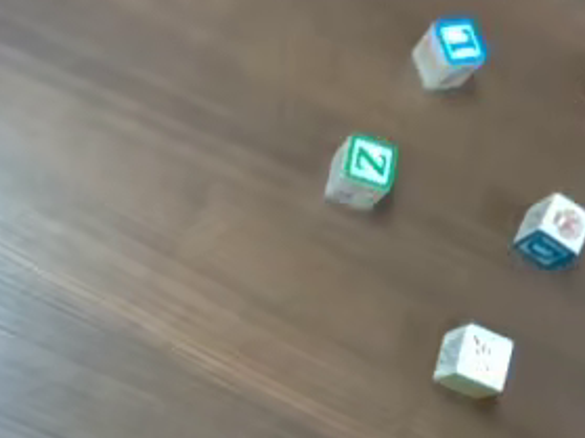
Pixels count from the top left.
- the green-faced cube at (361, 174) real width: 0.036 meters
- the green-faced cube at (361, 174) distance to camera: 0.388 meters
